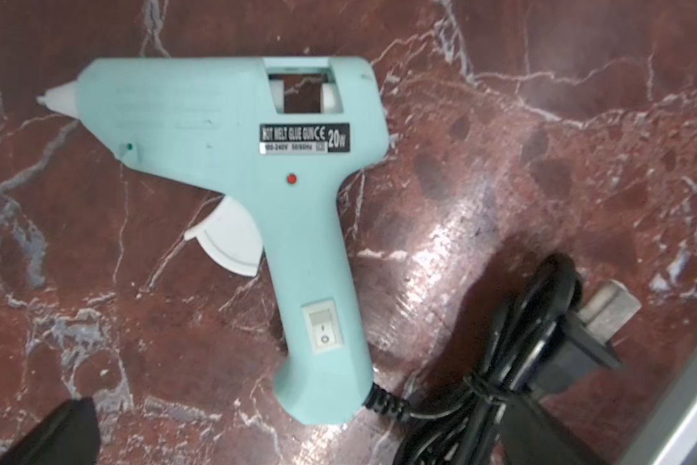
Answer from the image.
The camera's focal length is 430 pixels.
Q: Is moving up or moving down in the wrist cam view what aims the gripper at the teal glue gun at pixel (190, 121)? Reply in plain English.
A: The gripper, to aim squarely at the teal glue gun, must move in the image up.
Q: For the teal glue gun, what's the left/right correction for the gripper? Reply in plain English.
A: Relative to the jaws, the side-to-side position of the teal glue gun is 3.4cm to the left.
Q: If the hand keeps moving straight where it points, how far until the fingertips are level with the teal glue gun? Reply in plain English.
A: The forward offset of the teal glue gun from the gripper's fingertips along the tool axis is 6.4cm.
